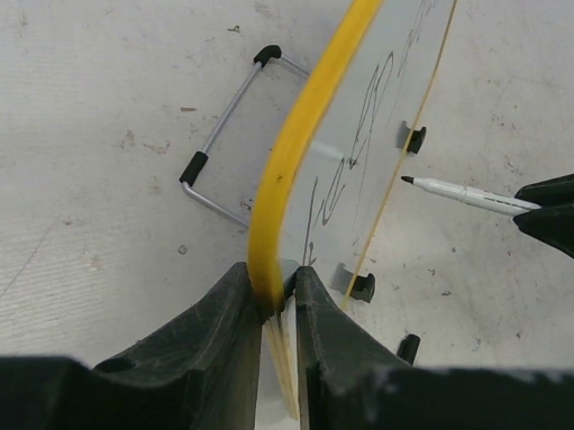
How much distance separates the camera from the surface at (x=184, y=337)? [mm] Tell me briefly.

The estimated depth of the surface at (x=184, y=337) from the camera is 88 millimetres.

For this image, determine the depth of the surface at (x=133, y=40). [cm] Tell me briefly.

The range from the camera to the surface at (x=133, y=40) is 37.0 centimetres.

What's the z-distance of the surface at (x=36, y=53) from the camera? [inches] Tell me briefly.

The z-distance from the camera to the surface at (x=36, y=53) is 13.2 inches.

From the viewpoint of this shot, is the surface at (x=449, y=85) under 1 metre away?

Yes

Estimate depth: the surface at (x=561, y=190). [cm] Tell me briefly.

The z-distance from the camera to the surface at (x=561, y=190) is 26.4 centimetres.

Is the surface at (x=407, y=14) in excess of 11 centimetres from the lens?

Yes

